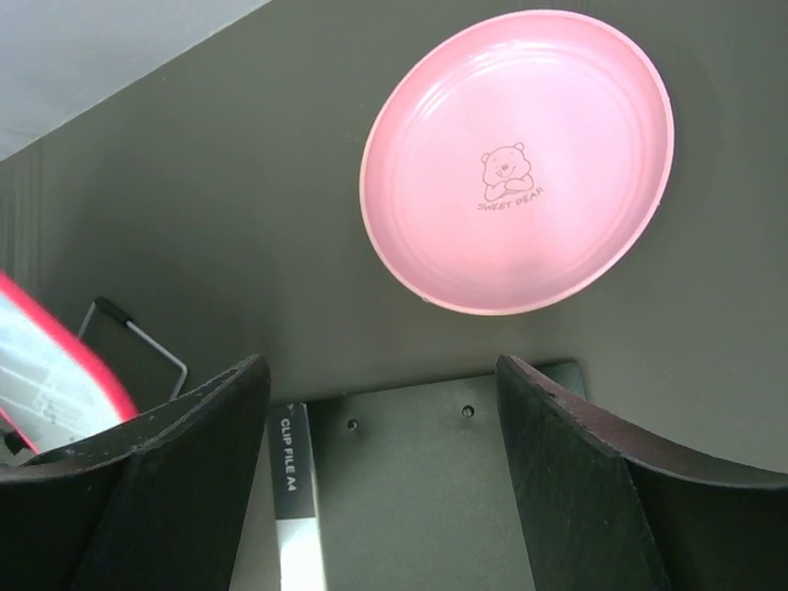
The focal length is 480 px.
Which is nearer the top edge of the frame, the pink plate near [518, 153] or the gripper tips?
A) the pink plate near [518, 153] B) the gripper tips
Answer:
A)
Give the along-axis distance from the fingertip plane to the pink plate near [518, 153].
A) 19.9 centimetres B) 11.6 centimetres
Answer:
A)
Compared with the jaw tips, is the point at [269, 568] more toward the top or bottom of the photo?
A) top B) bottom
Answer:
B)
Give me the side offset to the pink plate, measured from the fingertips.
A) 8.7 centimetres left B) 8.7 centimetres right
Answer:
B)
